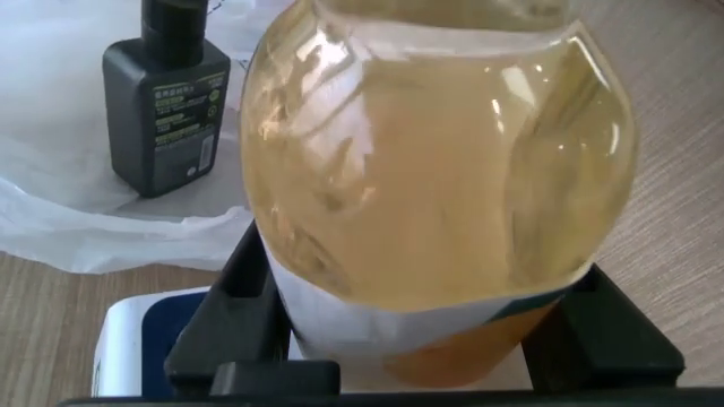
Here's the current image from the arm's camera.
1. depth from camera for the spot at pixel column 648, row 218
(in inches) Tell me briefly.
It's about 10.0 inches away.
2. the camera and the spot at pixel column 114, row 39 less than 20 inches apart?
yes
3. Determine the distance from the spot at pixel column 648, row 218 to the spot at pixel column 114, row 39. (in inches) Tell me briefly.
~15.5 inches
